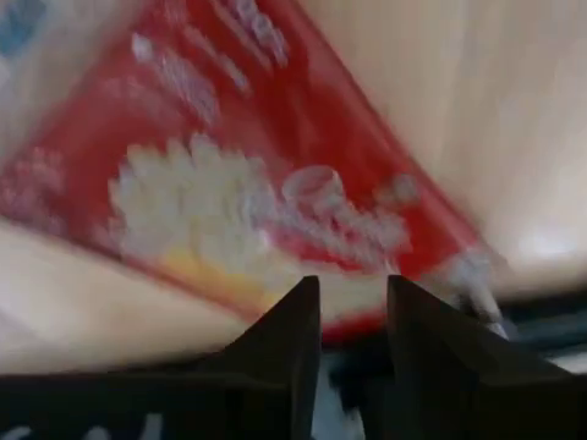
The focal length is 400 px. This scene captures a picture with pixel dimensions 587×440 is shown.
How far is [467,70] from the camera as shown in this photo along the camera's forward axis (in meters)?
0.108

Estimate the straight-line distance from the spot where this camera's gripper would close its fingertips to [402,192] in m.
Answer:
0.044

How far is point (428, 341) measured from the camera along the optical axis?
74mm

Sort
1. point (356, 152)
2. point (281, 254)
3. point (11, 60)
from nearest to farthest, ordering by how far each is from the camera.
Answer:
point (11, 60), point (356, 152), point (281, 254)

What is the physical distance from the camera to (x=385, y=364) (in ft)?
0.645

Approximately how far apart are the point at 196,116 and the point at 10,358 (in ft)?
0.546

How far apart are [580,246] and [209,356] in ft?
0.654

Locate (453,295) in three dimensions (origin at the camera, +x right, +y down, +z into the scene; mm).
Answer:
(79, 37, 189)

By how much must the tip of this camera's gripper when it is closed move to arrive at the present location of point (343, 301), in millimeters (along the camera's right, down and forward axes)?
(4, 18, 72)

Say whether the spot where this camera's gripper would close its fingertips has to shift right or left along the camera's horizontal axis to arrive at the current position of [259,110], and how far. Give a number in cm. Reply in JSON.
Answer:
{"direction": "left", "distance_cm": 2.7}

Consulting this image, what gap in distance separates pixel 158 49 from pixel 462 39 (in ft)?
0.252

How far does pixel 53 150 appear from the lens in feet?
0.362

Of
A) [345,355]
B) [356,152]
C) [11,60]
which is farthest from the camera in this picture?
[345,355]

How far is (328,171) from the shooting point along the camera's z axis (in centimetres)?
12.4

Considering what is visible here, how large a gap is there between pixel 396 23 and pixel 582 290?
19.8cm

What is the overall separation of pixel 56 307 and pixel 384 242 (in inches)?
5.33

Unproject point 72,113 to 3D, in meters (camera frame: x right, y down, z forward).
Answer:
(-0.055, -0.027, 0.103)

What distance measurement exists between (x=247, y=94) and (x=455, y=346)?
0.076 meters

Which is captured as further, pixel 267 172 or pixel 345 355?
pixel 345 355

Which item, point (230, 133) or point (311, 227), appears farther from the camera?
point (311, 227)

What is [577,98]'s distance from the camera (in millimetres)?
120

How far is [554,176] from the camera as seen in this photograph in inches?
5.75

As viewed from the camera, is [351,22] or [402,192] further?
[402,192]

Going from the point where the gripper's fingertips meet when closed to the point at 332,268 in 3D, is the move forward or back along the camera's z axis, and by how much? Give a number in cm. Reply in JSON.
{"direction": "forward", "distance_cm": 5.2}

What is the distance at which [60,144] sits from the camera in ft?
0.357

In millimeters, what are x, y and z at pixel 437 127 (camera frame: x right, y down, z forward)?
(46, -29, 123)

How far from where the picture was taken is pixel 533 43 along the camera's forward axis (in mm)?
104
